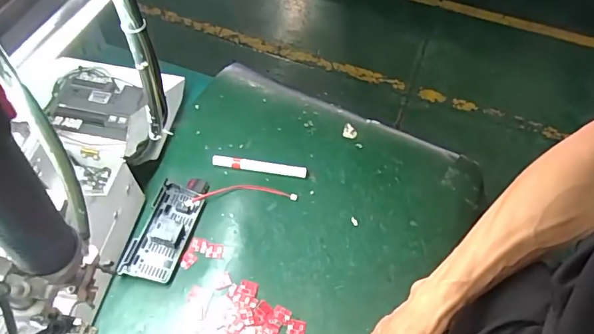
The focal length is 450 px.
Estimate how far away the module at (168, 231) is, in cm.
65.0
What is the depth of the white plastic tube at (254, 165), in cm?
71.1
